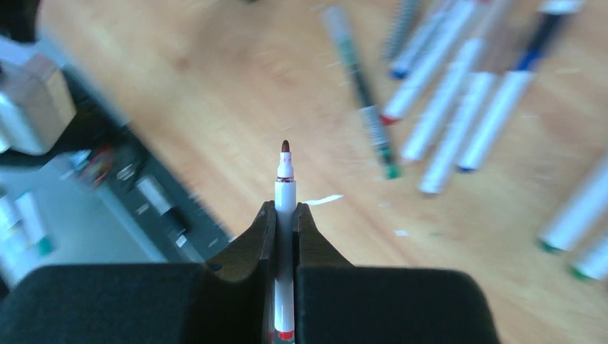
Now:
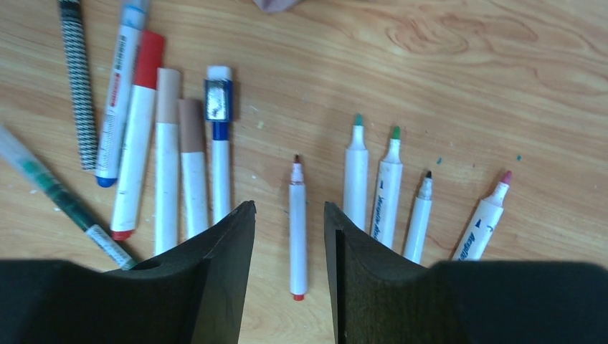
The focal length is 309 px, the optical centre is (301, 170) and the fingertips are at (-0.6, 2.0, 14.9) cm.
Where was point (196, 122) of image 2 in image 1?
[509, 49]
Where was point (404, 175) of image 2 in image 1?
out of view
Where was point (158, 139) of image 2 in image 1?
[462, 53]
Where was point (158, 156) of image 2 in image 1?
[453, 68]
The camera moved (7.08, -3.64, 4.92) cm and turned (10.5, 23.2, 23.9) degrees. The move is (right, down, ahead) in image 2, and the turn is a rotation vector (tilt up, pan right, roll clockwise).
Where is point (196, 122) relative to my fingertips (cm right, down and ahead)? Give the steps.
Same point in image 1: (509, 49)
Lens distortion: small
Corrected for the turn = (509, 49) rotated by (-10.5, -23.2, -23.9) degrees = (314, 85)
Parallax in x = 314 - 196 = 118 px
Pixels from centre = 314 - 301 = 13 px
Depth = (focal length · move right - pixels from centre · move ahead) / parallax = (309 · 7.08 - 13 · 4.92) / 118 = (2187.72 - 63.96) / 118 = 2123.76 / 118 = 18.0 cm
Right of the camera = (x - centre x) · depth / focal length = (196 - 301) · 18.0 / 309 = -6.1 cm
Down from the camera = (y - centre y) · depth / focal length = (122 - 170) · 18.0 / 309 = -2.8 cm
Offset = (right, down, depth) - fingertips = (-6.1, -2.8, 18.0) - (-0.6, 2.0, 14.9) = (-5.5, -4.8, 3.1) cm
Between the fingers? no
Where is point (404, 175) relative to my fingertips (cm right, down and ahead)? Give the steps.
Same point in image 1: out of view, so can't triangulate
Depth by eye ≈ 18.1 cm
Right of the camera = (x - centre x) · depth / focal length = (404 - 301) · 18.1 / 309 = 6.0 cm
Down from the camera = (y - centre y) · depth / focal length = (175 - 170) · 18.1 / 309 = 0.3 cm
Offset = (right, down, depth) - fingertips = (6.0, 0.3, 18.1) - (-0.6, 2.0, 14.9) = (6.6, -1.7, 3.2) cm
Between the fingers? no
